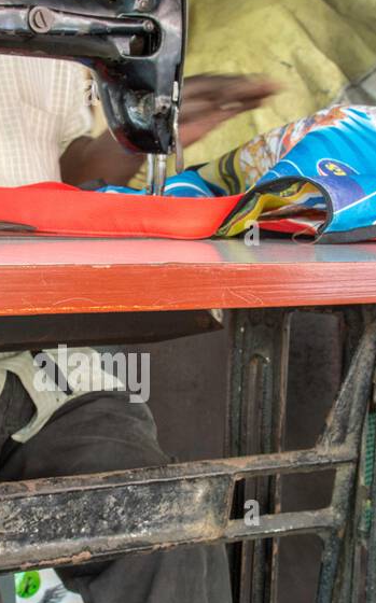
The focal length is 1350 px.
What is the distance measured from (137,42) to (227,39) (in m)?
1.67

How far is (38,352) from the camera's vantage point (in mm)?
1815

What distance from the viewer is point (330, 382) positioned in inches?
117

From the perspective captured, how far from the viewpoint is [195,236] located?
160 centimetres

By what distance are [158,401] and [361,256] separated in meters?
1.81

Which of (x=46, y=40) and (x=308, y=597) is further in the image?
(x=308, y=597)

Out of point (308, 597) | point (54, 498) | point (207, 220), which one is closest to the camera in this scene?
point (54, 498)

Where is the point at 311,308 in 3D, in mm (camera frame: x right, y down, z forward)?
(133, 8, 1479)

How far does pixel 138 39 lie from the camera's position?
5.49 ft

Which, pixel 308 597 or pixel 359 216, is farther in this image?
pixel 308 597

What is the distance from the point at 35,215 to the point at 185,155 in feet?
5.40

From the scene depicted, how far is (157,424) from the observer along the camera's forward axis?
3158 millimetres

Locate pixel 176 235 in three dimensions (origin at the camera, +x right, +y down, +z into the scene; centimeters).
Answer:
(-1, -8, 158)

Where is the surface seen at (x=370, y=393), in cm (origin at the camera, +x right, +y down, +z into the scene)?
(23, 12, 171)

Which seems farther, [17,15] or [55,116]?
[55,116]

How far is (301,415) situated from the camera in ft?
9.85

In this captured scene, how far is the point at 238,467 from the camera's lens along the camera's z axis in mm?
1502

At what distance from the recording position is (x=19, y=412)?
1.80 meters

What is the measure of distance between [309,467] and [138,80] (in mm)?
519

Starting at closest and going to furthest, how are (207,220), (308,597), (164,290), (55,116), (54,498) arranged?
(164,290), (54,498), (207,220), (55,116), (308,597)

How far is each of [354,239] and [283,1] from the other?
1.87 meters

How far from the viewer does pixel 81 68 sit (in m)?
2.18

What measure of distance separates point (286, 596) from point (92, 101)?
1355 mm
